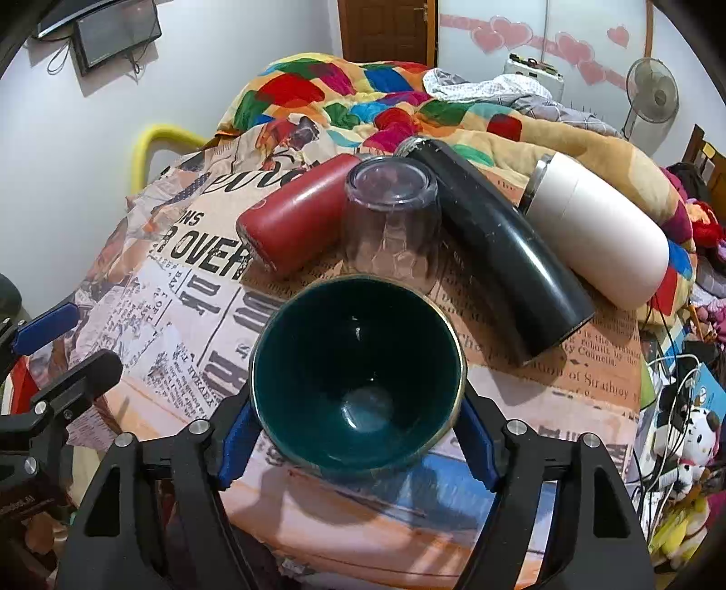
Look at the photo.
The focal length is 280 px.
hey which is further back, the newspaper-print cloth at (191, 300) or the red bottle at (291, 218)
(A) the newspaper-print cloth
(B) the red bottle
(A)
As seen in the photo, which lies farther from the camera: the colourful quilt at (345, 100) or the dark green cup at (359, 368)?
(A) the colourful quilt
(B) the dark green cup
(A)
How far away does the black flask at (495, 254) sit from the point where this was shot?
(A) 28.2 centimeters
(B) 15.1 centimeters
(B)
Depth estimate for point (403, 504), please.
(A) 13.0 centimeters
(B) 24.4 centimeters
(A)
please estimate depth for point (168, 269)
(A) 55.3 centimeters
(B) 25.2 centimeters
(B)
